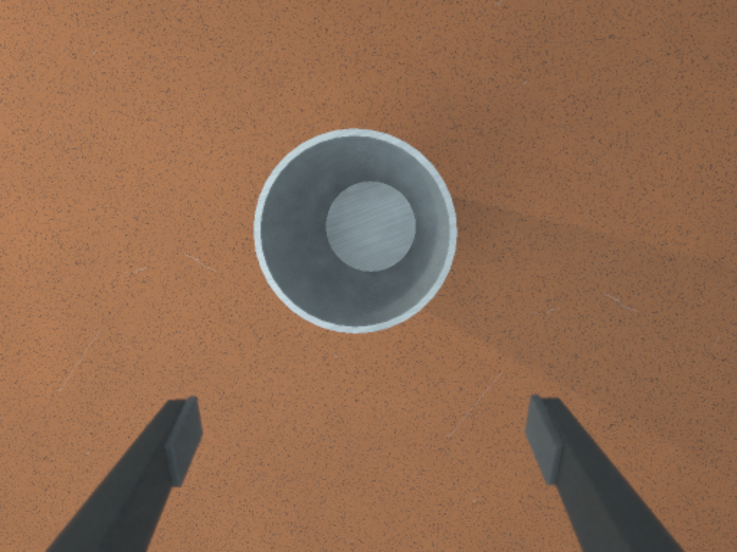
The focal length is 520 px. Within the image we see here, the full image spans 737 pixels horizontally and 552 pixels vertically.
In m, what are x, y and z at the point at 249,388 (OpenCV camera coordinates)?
(-0.082, 0.078, 0.357)

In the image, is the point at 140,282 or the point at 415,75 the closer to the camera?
the point at 415,75

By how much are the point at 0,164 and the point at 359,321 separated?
0.935 feet

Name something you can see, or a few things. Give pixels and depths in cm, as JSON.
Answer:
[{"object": "cup", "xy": [354, 230], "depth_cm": 33.4}]

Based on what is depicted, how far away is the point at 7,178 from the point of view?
0.352 metres

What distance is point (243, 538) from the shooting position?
1.218 ft

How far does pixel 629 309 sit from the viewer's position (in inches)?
13.02

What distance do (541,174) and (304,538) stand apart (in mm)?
298

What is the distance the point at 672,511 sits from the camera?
0.345 metres

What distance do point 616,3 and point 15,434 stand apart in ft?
1.629

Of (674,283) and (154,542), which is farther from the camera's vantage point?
(154,542)

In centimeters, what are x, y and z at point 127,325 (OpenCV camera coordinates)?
(-16.7, 3.4, 35.8)

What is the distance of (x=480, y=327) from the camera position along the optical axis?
1.114 ft

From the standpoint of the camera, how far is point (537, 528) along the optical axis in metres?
0.354

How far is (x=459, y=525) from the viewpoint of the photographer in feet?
1.173

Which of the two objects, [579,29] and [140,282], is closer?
[579,29]

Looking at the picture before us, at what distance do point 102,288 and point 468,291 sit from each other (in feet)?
0.818

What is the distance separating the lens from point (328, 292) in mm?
275
